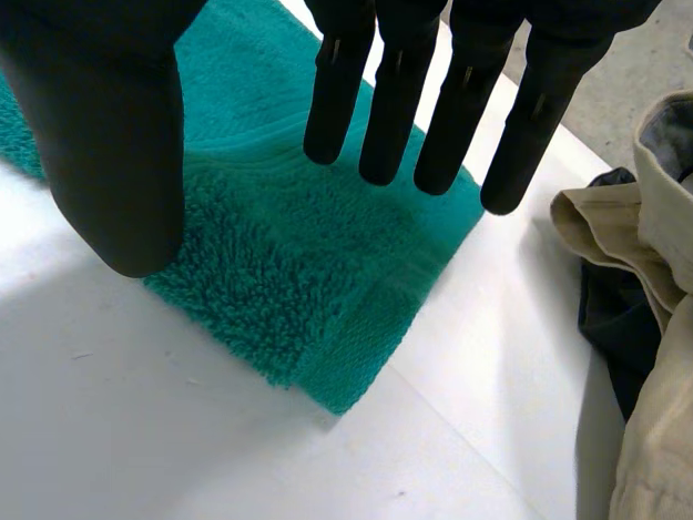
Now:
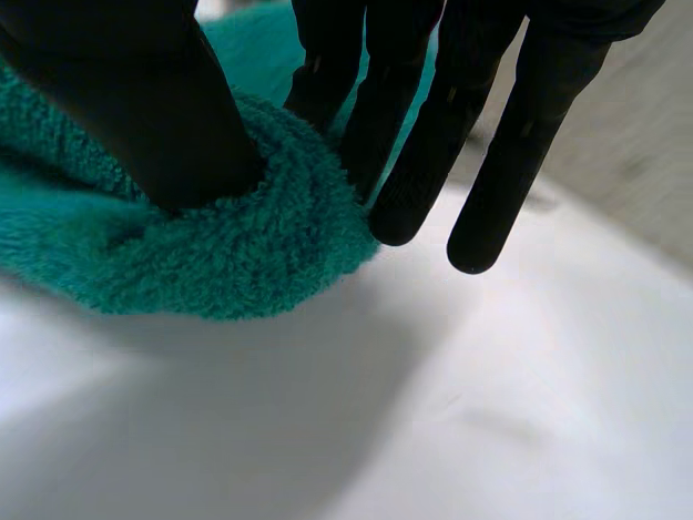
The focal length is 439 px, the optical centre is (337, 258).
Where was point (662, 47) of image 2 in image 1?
out of view
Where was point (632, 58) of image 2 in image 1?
out of view
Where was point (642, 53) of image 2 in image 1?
out of view
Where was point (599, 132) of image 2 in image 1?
out of view
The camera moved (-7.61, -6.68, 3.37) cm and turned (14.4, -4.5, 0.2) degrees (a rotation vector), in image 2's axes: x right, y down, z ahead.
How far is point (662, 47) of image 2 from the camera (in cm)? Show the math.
In image 1: out of view, so can't triangulate
Depth ~ 48.2 cm
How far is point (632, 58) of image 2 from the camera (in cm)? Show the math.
In image 1: out of view, so can't triangulate
Depth ~ 49.8 cm
